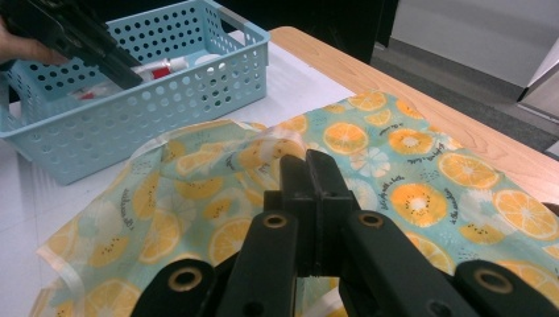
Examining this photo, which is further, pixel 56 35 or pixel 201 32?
pixel 201 32

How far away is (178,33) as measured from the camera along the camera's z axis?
462 mm

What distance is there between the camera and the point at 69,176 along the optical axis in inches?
11.75

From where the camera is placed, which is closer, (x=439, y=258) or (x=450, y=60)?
(x=439, y=258)

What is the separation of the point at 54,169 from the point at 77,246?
136 millimetres

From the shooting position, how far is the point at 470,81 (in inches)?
57.66

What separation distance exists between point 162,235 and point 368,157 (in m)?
0.21

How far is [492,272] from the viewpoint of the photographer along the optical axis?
0.06m

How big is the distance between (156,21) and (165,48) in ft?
0.13

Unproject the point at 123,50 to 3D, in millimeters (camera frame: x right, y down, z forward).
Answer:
(-175, -120, 320)

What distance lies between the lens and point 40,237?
0.27 metres

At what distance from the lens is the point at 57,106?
1.329ft

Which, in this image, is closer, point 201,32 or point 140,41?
point 140,41

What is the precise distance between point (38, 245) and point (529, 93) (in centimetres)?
182.4

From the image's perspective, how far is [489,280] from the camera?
58 mm

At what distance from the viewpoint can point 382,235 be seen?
6.7cm

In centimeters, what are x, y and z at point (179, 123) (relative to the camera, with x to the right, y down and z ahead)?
(-11.7, -4.1, 33.8)

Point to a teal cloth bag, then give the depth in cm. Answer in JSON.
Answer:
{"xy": [396, 172], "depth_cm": 29.0}
